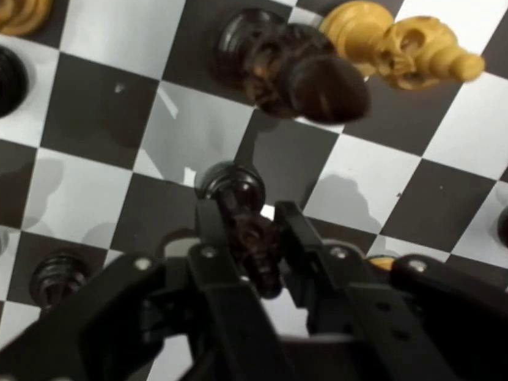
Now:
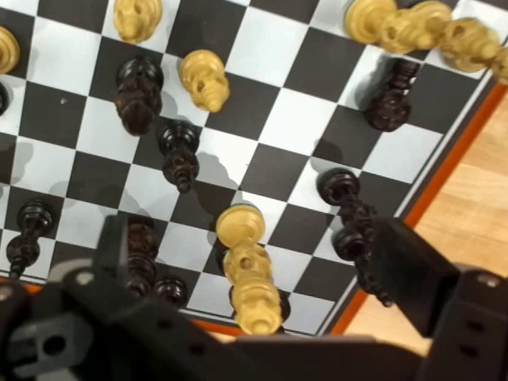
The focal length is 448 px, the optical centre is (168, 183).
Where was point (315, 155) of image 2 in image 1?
[505, 178]
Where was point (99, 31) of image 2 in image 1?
out of view
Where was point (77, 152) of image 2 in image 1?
[134, 175]
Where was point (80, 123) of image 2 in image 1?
[144, 128]
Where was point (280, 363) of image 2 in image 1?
on the gripper
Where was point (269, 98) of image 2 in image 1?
[452, 85]
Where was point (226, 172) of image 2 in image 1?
[366, 207]
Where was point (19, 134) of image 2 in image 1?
[42, 144]
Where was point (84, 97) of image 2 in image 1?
[155, 82]
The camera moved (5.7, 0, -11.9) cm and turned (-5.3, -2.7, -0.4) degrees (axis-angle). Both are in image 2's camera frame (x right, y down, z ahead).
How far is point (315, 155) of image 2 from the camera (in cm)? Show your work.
Match in image 1: (505, 178)
Lens distortion: small
With the camera's turn undone = (505, 178) rotated by (5.3, 2.7, 0.4) degrees = (541, 138)
Disparity in x = 541 - 315 = 226 px
Pixels from centre = 541 - 168 = 373 px
Depth = (focal length * move right - pixels from centre * move ahead) / disparity = (448 * 5.7 - 373 * (-11.9)) / 226 = (2553.6 - (-4438.7)) / 226 = 6992.3 / 226 = 30.9 cm
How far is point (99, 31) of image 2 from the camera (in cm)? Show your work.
Match in image 1: out of view, so can't triangulate
Depth: about 26.9 cm
